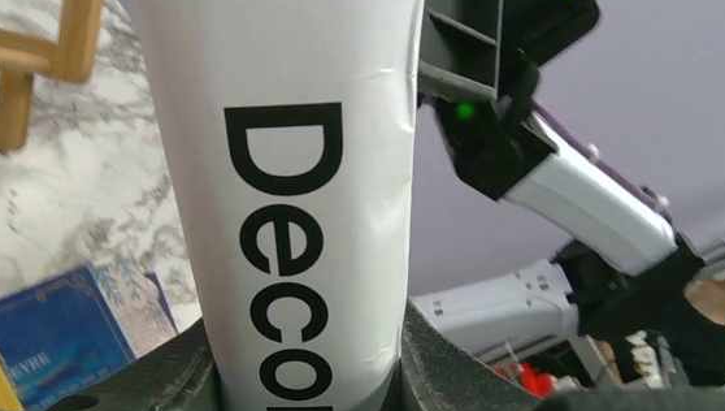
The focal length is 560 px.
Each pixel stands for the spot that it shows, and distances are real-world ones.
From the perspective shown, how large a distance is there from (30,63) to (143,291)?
19.9 centimetres

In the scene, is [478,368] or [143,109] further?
[143,109]

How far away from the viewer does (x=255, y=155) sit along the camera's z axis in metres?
0.08

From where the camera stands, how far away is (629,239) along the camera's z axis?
1.529 feet

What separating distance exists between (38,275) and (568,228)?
428 millimetres

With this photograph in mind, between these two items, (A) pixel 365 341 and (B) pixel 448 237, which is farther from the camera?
(B) pixel 448 237

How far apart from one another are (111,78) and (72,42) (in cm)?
24.4

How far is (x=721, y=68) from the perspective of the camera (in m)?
0.72

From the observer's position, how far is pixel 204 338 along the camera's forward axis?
0.327 feet

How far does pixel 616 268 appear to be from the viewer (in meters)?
0.49

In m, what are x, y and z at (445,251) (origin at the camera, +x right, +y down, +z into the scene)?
(0.126, 0.072, 0.869)

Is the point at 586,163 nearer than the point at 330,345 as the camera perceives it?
No

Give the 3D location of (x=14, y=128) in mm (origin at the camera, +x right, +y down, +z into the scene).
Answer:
(-292, -65, 462)

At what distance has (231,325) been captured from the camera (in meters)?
0.09

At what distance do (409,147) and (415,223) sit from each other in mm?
779

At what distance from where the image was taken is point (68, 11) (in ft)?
1.41

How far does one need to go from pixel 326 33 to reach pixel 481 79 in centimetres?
18.1

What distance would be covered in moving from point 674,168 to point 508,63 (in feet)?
1.80

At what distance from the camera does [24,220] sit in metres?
0.46

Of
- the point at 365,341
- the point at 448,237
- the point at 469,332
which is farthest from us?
the point at 448,237

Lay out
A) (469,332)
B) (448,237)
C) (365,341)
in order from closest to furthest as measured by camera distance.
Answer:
(365,341), (469,332), (448,237)

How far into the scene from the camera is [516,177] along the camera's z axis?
1.282 ft

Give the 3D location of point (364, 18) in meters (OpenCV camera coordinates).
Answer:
(0.000, -0.024, 0.073)
